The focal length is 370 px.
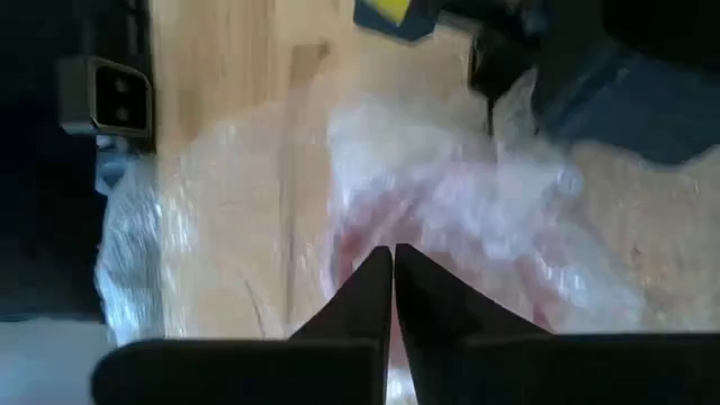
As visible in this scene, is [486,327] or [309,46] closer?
[486,327]

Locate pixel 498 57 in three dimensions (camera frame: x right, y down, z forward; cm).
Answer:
(5.7, -6.0, 14.8)

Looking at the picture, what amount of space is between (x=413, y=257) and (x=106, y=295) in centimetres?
28.3

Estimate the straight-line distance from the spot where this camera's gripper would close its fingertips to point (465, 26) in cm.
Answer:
10.8

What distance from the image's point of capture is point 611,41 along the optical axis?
80 mm

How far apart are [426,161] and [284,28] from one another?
133 millimetres

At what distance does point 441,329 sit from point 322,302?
0.646ft

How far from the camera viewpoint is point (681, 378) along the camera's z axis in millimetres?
35

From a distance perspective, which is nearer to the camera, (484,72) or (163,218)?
(484,72)

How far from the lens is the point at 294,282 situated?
0.255 m

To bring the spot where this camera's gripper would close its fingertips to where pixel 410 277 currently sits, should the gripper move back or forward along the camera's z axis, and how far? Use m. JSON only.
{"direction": "back", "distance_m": 0.024}

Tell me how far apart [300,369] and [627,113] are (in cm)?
10.2

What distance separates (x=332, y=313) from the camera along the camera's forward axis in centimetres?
6.5

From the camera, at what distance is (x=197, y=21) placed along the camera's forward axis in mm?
259

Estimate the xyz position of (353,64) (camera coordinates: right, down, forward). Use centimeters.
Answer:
(-0.4, -9.2, 24.1)

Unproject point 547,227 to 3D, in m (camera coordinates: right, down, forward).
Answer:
(0.115, 0.015, 0.223)

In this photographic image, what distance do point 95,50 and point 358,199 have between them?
19.2 cm

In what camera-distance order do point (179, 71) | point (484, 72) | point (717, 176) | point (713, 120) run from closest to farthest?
point (713, 120) → point (484, 72) → point (717, 176) → point (179, 71)

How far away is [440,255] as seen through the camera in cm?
23.6

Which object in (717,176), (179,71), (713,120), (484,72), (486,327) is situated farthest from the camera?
(179,71)

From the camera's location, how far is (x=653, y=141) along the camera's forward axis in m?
0.097

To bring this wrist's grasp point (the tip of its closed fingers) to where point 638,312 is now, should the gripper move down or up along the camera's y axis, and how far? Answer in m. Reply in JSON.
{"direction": "down", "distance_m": 0.047}

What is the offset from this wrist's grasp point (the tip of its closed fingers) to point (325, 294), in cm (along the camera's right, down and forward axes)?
(-3.4, 4.4, 14.3)

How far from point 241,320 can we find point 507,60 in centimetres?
23.5

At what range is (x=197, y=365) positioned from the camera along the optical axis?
1.34 inches

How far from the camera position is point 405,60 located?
0.234 metres

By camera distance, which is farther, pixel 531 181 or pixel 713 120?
pixel 531 181
